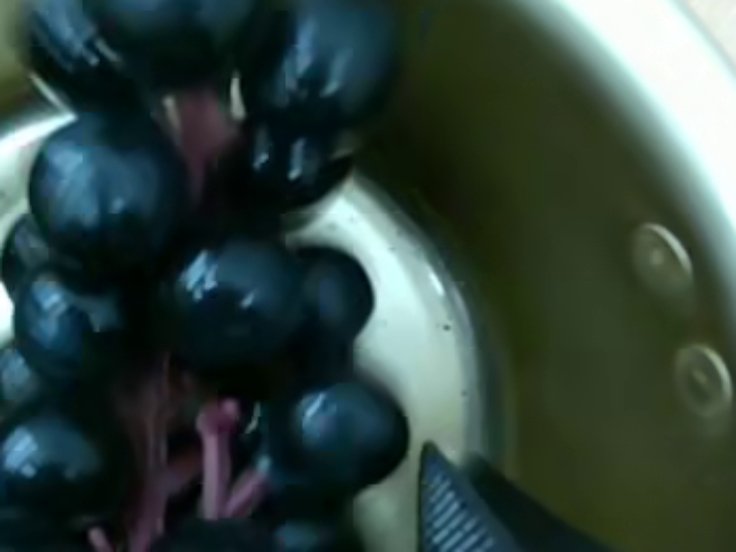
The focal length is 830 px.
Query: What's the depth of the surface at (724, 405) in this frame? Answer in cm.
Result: 9.7cm
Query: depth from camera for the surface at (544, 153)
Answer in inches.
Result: 4.3in
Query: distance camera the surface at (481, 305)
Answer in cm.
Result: 14.9cm
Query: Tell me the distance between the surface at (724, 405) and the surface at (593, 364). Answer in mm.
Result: 26mm
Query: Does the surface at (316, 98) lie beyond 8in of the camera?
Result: no
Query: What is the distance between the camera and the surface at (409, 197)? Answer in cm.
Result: 15.0cm
